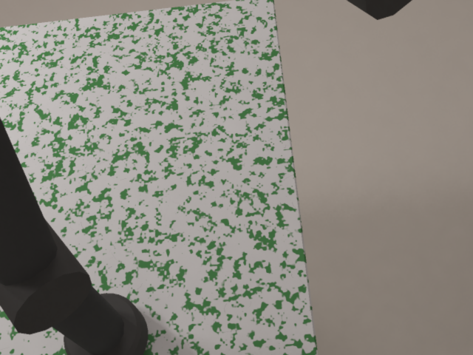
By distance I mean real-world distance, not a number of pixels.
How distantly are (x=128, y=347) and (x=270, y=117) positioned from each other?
322 millimetres

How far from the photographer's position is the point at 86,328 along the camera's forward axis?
1.537ft

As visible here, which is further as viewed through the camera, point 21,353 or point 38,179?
point 38,179

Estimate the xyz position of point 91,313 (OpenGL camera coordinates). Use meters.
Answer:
(-0.121, -0.113, -0.463)

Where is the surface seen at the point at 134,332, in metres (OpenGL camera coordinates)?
(-0.099, -0.150, -0.540)

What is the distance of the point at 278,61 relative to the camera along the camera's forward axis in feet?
2.42

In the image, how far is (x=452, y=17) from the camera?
1.90 m

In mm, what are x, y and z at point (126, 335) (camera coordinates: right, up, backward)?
(-106, -153, -540)

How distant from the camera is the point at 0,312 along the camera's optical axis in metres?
0.60

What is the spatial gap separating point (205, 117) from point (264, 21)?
17.9 cm

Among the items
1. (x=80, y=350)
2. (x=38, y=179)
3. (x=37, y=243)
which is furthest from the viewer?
(x=38, y=179)

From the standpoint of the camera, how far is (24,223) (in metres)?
0.33

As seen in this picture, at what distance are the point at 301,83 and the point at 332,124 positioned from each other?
190 millimetres

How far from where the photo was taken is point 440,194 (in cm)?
157.9

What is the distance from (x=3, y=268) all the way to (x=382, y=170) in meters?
1.41

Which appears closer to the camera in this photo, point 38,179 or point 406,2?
point 406,2

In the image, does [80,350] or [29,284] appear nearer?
[29,284]

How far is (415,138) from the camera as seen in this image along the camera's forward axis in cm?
167.8

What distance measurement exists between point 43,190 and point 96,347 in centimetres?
23.9

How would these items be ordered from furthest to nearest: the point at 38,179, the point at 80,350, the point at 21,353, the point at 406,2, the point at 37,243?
1. the point at 38,179
2. the point at 21,353
3. the point at 80,350
4. the point at 37,243
5. the point at 406,2

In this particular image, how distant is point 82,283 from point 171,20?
0.50 m

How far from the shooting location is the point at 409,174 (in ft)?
5.32

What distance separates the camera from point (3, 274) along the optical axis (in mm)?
358
